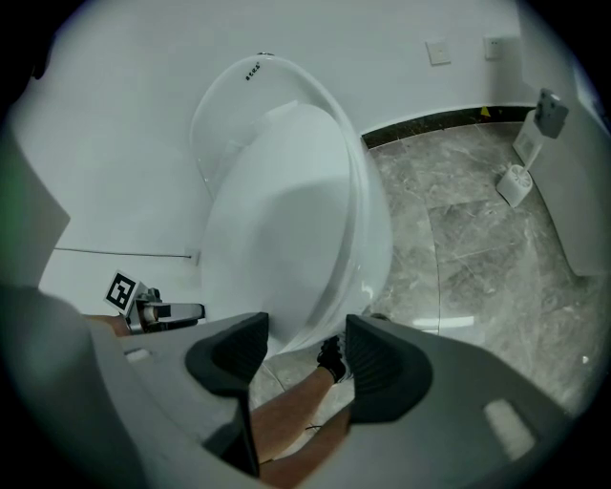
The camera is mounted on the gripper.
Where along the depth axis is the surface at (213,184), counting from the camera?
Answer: 39.2 cm
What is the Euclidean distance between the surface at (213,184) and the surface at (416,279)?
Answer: 73.8 cm
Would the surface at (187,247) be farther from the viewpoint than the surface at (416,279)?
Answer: yes
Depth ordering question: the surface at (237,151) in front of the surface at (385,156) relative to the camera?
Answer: yes
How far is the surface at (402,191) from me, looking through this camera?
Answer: 51.7 cm
